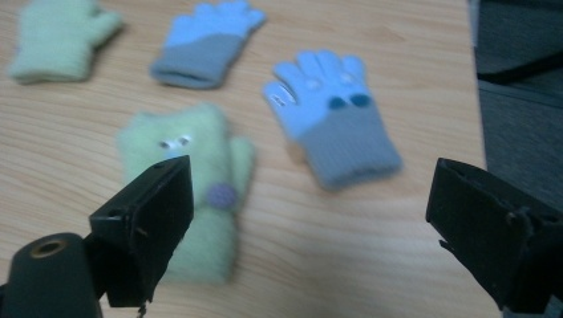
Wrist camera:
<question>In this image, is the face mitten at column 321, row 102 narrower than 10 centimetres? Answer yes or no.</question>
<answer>Yes.</answer>
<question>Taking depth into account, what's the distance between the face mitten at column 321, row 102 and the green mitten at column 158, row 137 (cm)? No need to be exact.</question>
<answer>Around 11 centimetres.</answer>
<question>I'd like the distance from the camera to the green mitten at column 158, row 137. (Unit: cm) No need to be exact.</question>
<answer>Around 17 centimetres.</answer>
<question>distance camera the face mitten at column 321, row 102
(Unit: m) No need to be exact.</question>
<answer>Around 0.21 metres.</answer>
